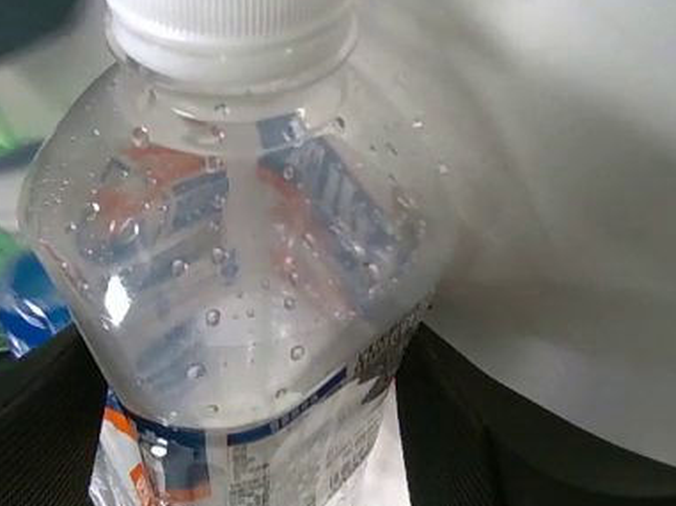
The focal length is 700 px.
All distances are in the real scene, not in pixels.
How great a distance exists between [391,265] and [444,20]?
0.122 ft

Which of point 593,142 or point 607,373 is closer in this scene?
point 593,142

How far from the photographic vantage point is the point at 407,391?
13.3cm

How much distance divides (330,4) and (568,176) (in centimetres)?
4.2

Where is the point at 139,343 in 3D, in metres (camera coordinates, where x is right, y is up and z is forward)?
(-0.029, -0.013, 0.099)

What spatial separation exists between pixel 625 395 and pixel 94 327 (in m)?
0.085

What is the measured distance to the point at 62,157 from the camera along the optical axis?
0.106 meters

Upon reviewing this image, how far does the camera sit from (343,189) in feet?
0.337

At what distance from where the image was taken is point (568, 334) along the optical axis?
119mm

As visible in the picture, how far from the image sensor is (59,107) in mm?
259

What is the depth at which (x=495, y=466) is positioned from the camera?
3.12 inches

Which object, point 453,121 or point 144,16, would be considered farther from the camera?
point 453,121

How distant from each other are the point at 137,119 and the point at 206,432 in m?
0.047

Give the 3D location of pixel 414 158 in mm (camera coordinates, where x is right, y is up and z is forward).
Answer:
(12, 16, 116)

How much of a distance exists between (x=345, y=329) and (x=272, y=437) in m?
0.021

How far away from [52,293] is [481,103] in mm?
180

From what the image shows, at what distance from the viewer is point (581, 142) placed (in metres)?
0.097

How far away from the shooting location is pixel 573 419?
0.130 metres

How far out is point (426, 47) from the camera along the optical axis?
0.109 metres

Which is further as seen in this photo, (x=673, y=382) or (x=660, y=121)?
(x=673, y=382)

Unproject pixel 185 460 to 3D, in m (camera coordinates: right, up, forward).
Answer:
(-0.025, -0.033, 0.111)
